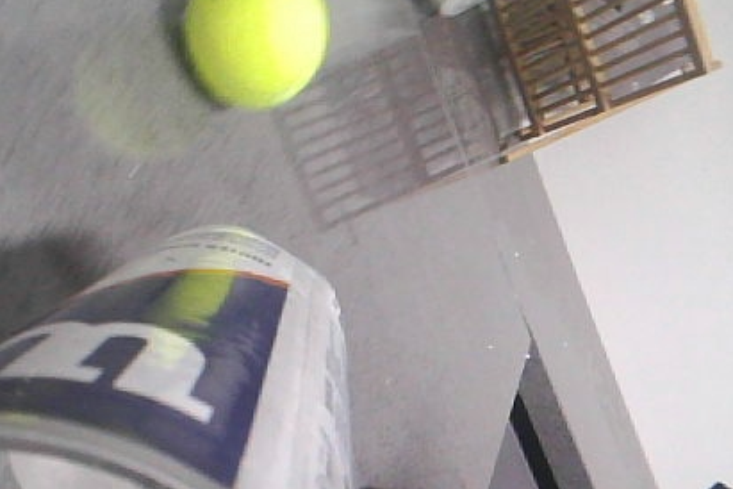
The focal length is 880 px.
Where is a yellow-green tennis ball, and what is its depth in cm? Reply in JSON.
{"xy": [255, 34], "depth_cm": 37.0}
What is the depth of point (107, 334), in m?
0.111
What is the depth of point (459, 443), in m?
0.607
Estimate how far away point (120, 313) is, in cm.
12.2
